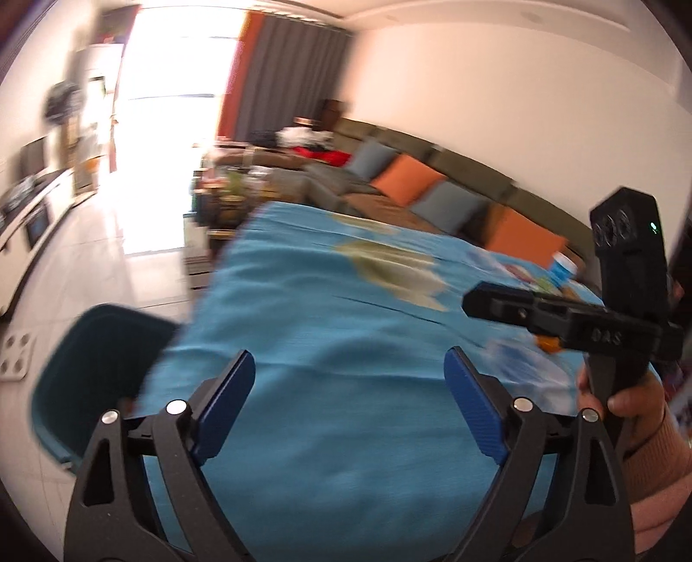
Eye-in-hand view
| foreground pick, the blue tablecloth at (346, 311) vs pixel (282, 134) | the blue tablecloth at (346, 311) |
| camera-to-pixel (517, 81) distance | 1.256 m |
| depth to the blue-and-white cup at (562, 268) | 0.460 m |
| pixel (450, 346) depth from viewpoint | 0.223 m |
